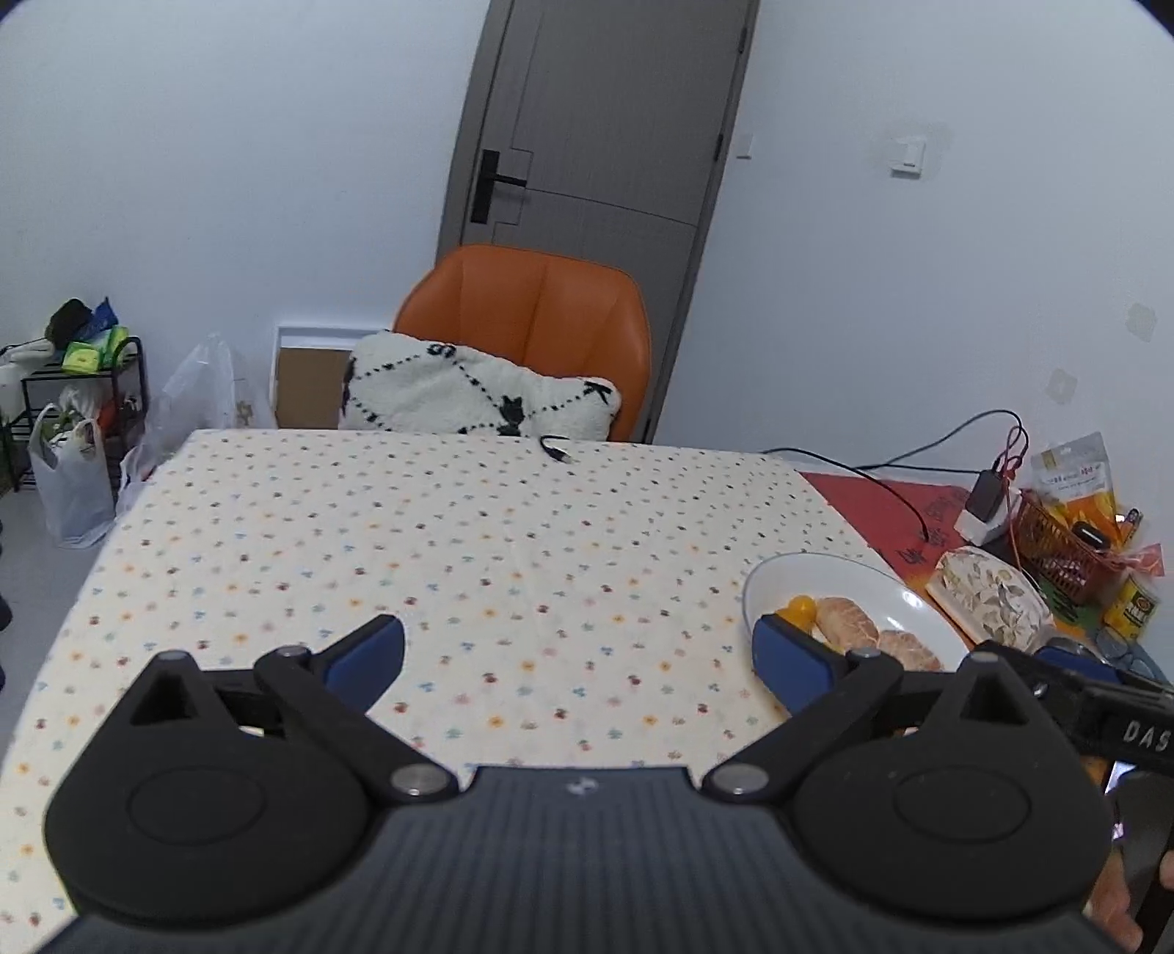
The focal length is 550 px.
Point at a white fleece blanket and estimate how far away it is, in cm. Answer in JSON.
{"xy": [409, 385], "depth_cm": 86.1}
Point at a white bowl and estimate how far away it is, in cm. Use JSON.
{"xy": [780, 577], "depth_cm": 40.2}
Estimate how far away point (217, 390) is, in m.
1.275
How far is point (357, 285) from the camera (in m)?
1.514
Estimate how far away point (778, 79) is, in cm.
128.3
